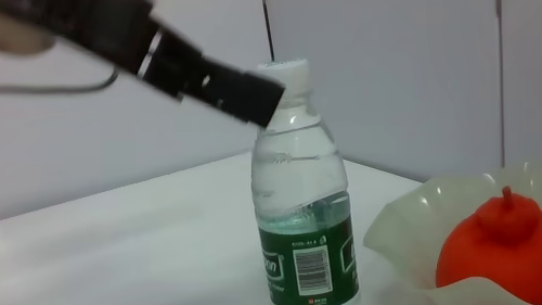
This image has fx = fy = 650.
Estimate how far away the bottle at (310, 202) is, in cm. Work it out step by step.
Real size ≈ 5.7 cm
Edges: (255, 209), (348, 198)
Size in pixels = √((348 - 255)² + (209 - 198)²) = 94 px
Distance from the camera = focal length × real size / size in pixels = 650 × 5.7 / 94 = 39.4 cm
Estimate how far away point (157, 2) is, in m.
0.805
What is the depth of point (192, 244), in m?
0.625
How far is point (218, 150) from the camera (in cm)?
90.7
